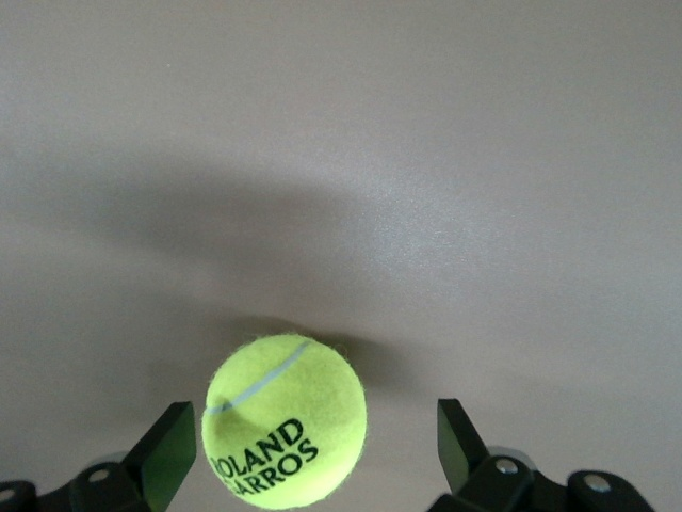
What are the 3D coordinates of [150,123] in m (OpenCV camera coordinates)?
(-0.088, -0.061, 0.187)

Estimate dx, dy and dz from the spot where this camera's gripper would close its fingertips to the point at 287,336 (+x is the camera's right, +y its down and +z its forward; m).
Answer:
(-0.013, -0.027, 0.009)

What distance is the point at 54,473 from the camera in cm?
19.7

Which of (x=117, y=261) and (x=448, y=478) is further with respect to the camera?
(x=117, y=261)

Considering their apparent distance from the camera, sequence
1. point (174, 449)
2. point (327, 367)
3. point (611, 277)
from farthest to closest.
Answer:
1. point (611, 277)
2. point (327, 367)
3. point (174, 449)

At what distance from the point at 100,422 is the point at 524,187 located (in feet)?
0.773

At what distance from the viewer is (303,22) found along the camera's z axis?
187 mm

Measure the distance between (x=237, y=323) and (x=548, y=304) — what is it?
0.510 ft

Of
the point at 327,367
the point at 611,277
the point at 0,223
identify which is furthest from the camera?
the point at 611,277

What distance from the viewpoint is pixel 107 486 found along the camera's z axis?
9.9cm

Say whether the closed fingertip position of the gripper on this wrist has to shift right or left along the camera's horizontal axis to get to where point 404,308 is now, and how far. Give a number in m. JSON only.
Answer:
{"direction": "right", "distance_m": 0.041}

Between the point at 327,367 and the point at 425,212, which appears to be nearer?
the point at 327,367

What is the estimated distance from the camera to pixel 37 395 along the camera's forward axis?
0.194 meters

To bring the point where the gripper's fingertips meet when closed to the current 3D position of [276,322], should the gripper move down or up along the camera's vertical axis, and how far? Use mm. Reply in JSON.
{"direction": "up", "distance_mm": 28}

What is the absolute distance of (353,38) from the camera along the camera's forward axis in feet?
0.622

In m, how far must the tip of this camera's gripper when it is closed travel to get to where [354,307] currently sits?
0.054

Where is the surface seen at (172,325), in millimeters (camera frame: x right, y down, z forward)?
(-82, 32, 195)

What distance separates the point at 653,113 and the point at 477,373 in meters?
0.156

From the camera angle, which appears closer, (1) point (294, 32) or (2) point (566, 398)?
(1) point (294, 32)

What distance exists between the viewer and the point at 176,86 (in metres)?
0.186

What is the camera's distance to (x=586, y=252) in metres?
0.207

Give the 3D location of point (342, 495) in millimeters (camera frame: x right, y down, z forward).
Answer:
(0, 122, 209)

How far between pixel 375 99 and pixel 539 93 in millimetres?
80

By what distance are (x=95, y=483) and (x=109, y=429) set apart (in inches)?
4.49

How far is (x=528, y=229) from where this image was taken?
20.4 cm

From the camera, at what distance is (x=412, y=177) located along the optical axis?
19.7cm

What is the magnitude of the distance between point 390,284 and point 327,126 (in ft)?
0.264
